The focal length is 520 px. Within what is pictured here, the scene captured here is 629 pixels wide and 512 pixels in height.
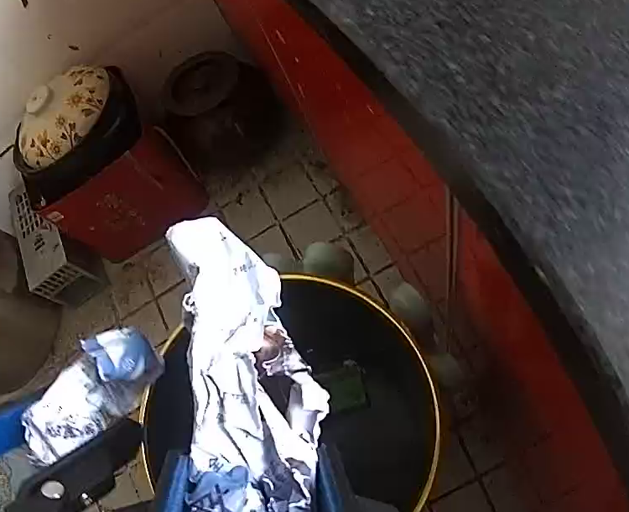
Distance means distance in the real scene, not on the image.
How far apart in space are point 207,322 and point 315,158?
900 millimetres

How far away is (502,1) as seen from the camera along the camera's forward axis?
129 millimetres

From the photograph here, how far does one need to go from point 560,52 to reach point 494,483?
2.357ft

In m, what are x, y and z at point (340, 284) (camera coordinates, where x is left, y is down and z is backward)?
(-0.020, 0.021, -0.383)

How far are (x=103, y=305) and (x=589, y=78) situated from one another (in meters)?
1.032

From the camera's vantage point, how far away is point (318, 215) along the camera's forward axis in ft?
3.130

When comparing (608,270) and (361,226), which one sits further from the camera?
(361,226)

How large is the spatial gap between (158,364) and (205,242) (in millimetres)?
56

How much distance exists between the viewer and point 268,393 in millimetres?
121

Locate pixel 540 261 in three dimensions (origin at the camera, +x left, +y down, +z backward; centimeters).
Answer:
(-4.8, 0.0, -10.2)

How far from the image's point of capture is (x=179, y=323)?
94.6 cm

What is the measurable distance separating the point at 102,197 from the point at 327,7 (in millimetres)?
789

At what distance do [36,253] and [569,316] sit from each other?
1.017m

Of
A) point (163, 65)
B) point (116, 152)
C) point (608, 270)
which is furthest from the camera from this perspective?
point (163, 65)

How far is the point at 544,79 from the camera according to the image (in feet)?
0.385

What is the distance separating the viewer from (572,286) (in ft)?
0.324

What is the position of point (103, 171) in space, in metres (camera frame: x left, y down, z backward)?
(0.340, -0.148, -0.793)

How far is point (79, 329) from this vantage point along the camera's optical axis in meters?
0.996

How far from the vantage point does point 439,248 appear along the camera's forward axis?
383 mm

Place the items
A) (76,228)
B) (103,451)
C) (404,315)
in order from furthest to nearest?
(76,228) > (404,315) > (103,451)

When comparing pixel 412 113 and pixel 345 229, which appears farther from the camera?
pixel 345 229

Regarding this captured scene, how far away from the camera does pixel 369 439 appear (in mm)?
504

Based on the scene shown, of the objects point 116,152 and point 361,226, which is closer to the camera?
point 116,152
